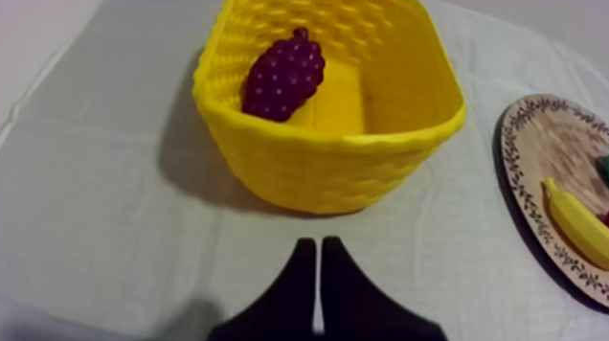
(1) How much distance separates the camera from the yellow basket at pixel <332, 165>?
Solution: 23.0cm
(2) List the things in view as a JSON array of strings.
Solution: ["yellow basket", "bunch of purple grapes", "plate with a patterned rim", "yellow banana", "dark green object at the edge", "red object at the edge", "pale cloth", "black gripper fingers"]
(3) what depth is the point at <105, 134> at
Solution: 33.4cm
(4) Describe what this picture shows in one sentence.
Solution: A dark gripper points toward a yellow basket holding a bunch of purple toy grapes, with a patterned plate carrying a toy banana and other partly visible items at the right, all on a pale cloth.
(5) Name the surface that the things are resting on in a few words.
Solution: A pale, whitish cloth
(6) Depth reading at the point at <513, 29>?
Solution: 58.1cm
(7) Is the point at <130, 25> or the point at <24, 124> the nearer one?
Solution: The point at <24, 124>
